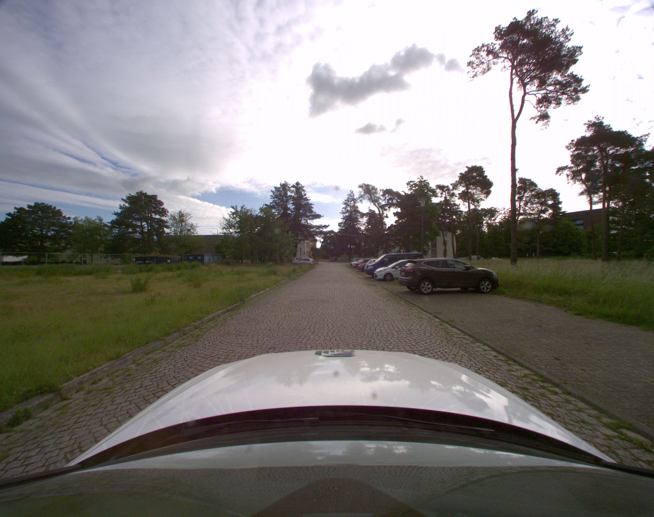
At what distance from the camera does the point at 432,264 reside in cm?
1216

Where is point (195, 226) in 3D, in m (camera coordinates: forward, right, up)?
(67.27, -37.50, 8.41)

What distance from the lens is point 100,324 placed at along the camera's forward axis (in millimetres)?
5459

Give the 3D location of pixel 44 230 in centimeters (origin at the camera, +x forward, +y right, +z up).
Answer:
(6436, -7546, 693)

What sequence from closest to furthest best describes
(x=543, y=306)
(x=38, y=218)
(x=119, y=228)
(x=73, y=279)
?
1. (x=543, y=306)
2. (x=73, y=279)
3. (x=119, y=228)
4. (x=38, y=218)

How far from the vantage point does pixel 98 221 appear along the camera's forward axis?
214ft

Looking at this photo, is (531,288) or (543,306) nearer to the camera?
(543,306)

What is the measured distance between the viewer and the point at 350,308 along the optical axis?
7361mm

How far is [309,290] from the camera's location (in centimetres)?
1145

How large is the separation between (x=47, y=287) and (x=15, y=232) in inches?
3167

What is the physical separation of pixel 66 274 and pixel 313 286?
19798 millimetres

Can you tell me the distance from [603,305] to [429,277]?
204 inches

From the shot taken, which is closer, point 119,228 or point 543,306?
point 543,306

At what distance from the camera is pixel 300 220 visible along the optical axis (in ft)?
214

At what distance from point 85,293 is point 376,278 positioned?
1645cm

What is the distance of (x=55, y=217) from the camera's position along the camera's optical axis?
66.4 meters

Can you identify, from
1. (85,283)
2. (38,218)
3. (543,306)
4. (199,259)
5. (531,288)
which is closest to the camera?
(543,306)

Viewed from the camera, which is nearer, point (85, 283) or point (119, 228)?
point (85, 283)

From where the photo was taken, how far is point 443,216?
74.3 m

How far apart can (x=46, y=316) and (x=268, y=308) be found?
17.8 ft

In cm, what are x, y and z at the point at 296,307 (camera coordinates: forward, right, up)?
(776, -112, -158)

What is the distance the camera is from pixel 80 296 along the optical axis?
31.8ft

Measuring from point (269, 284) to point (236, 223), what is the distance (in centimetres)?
2965
